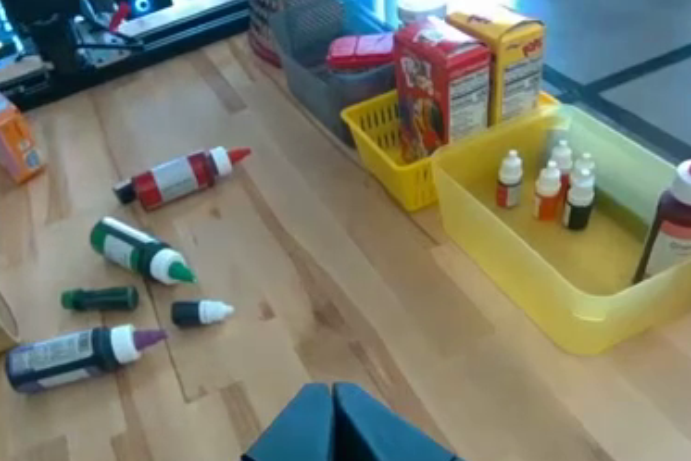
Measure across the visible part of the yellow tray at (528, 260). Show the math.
Physical span ≈ 18.9 cm
Opposite edges: (501, 126), (684, 309)
Apparent span = sqrt((684 - 501)^2 + (309 - 126)^2) = 259 px
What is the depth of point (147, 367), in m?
0.46
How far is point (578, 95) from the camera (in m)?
2.06
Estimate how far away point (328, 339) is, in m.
0.44
